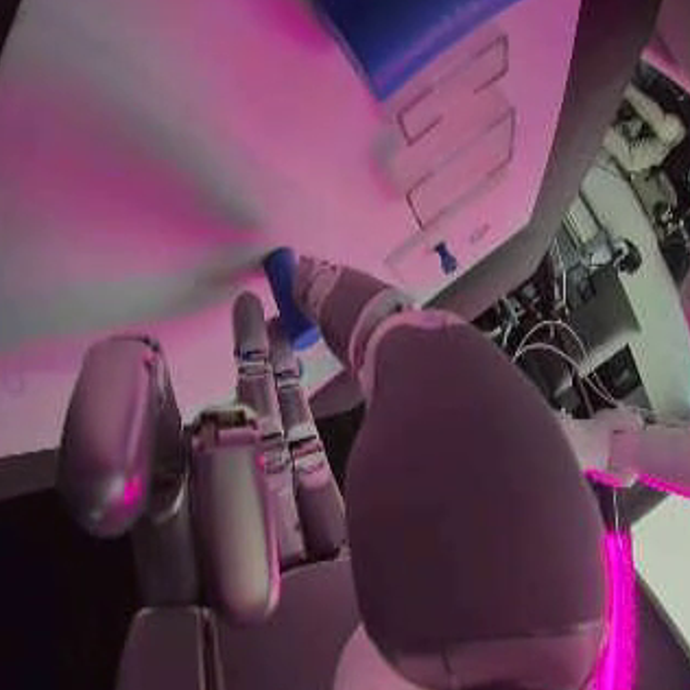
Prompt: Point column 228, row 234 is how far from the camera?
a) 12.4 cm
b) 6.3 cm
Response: a)

